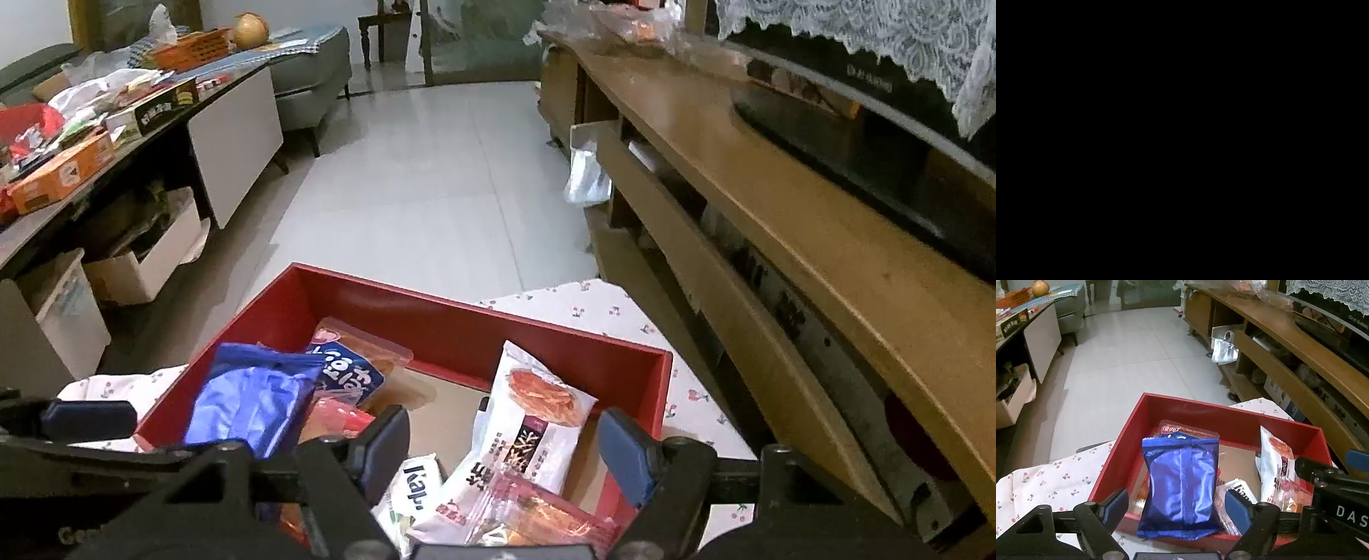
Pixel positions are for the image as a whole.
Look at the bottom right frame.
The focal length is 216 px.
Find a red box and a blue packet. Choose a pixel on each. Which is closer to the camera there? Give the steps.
Red box: pixel (1229, 418), depth ≈ 31.1 cm
Blue packet: pixel (1182, 489), depth ≈ 19.1 cm
Depths: 19.1 < 31.1
Answer: blue packet
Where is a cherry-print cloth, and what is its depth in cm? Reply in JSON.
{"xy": [1044, 480], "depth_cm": 27.7}
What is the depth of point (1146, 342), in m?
1.32
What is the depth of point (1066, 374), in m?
1.03
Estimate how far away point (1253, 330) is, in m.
0.64
